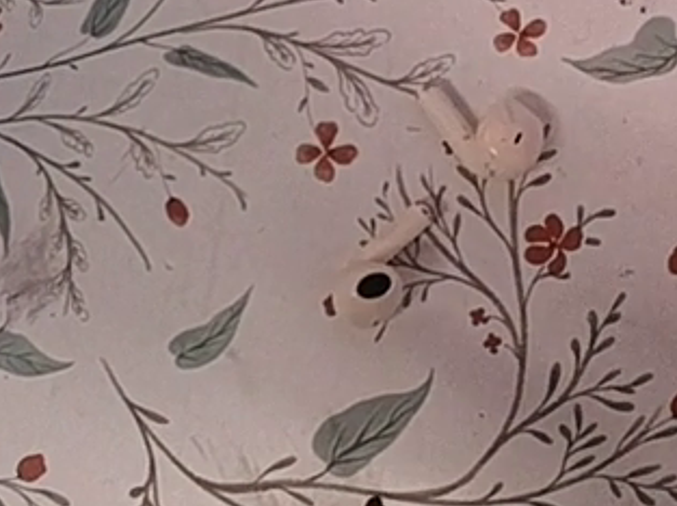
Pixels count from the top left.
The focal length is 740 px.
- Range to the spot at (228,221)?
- 18.2 centimetres
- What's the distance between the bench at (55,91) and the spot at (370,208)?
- 10.3 centimetres
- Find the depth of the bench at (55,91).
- 20.3 centimetres
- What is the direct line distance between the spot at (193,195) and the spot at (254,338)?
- 4.0 centimetres
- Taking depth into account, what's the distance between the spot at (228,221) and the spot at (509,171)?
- 7.0 centimetres
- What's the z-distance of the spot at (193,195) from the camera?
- 18.5 centimetres
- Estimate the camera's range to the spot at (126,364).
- 18.5 centimetres
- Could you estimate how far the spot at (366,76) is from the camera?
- 17.6 centimetres
